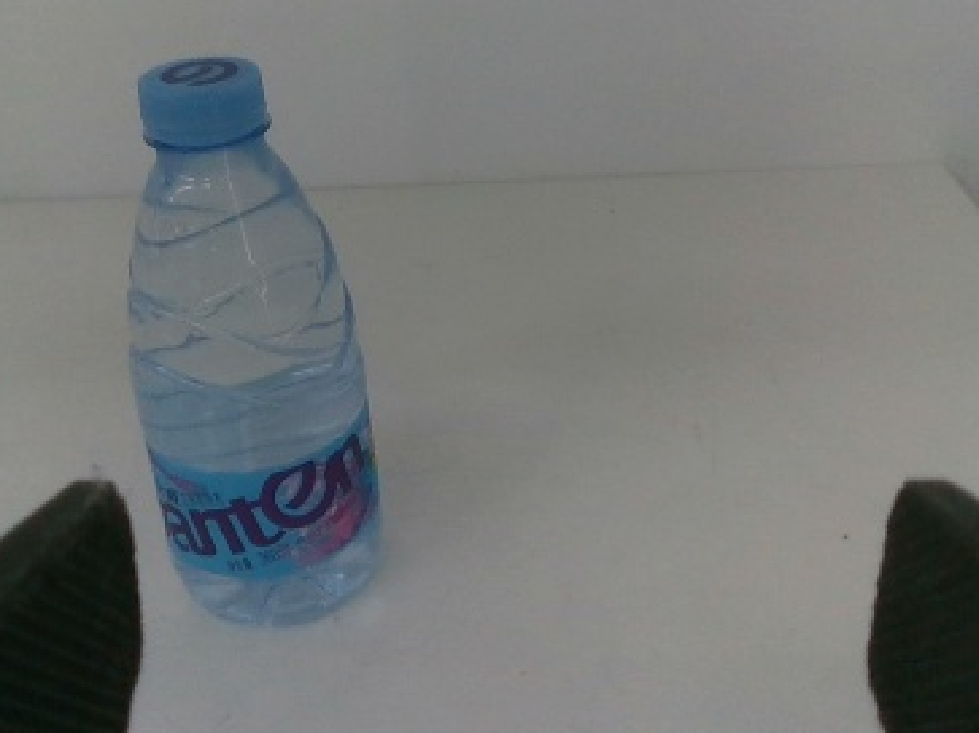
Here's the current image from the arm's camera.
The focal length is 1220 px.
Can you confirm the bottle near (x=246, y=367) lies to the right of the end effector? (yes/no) no
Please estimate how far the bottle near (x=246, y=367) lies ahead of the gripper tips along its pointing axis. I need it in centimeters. 19.3 cm
